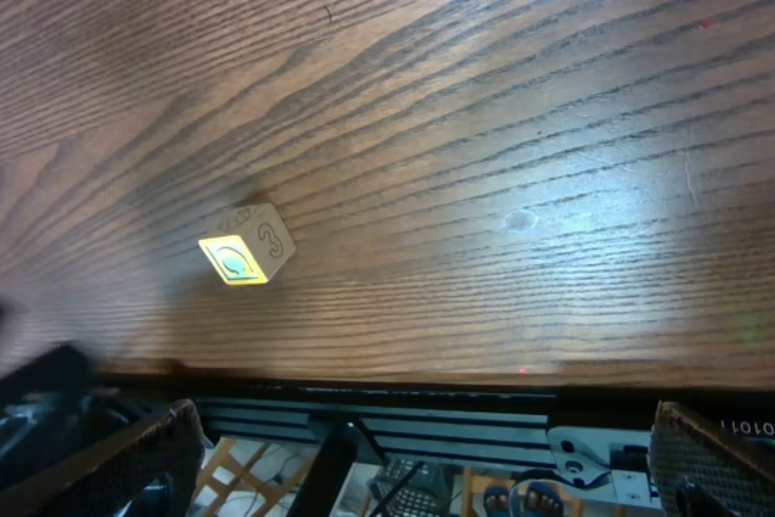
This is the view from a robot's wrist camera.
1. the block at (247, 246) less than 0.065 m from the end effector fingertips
No.
